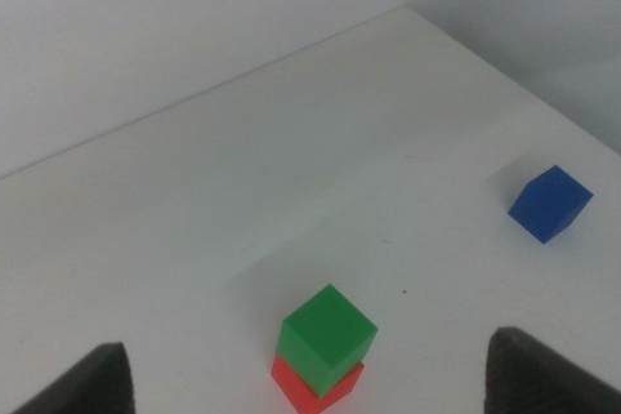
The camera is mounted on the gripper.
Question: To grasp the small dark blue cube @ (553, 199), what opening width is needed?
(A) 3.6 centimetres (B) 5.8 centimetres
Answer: B

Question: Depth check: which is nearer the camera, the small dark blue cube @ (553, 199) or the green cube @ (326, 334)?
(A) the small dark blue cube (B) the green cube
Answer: B

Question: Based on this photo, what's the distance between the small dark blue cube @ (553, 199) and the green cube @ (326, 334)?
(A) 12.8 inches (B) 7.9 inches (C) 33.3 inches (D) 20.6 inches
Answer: A

